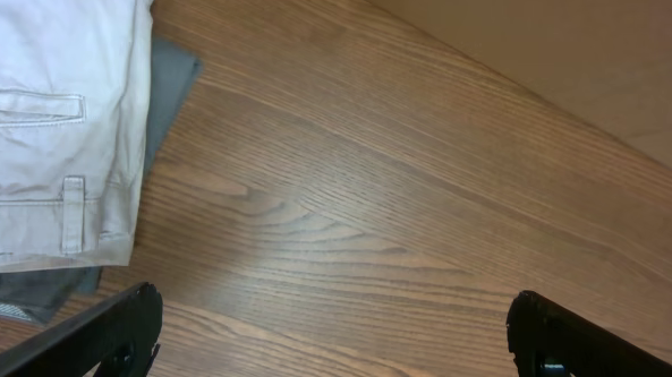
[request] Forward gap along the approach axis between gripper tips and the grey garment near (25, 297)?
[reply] Roughly 137mm.
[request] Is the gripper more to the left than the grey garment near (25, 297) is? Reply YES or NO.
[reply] NO.
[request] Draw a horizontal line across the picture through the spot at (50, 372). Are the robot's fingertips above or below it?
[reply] Above.
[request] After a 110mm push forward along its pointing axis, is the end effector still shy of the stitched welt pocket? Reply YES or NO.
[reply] YES.
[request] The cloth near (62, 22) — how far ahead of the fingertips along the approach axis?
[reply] Roughly 222mm.
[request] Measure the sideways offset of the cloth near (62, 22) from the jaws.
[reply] Left by 204mm.
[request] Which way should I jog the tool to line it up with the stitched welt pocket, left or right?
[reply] Left.
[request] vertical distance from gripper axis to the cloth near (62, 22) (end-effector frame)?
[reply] Up by 55mm.
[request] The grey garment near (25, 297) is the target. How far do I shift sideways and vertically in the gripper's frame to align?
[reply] Left by 238mm, down by 135mm.
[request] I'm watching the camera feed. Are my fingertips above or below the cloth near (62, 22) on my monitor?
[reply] Below.
